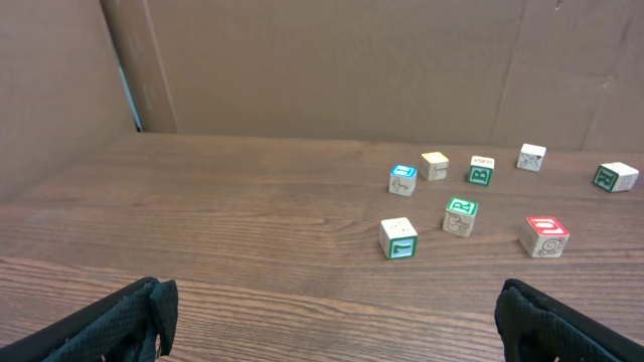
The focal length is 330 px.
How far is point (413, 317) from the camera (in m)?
0.284
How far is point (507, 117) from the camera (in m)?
0.563
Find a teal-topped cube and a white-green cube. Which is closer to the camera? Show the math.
Teal-topped cube: pixel (481, 165), depth ≈ 45.9 cm
White-green cube: pixel (398, 236), depth ≈ 33.2 cm
Compare the depths: 33.2 < 45.9
Closer: white-green cube
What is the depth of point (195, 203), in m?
0.454
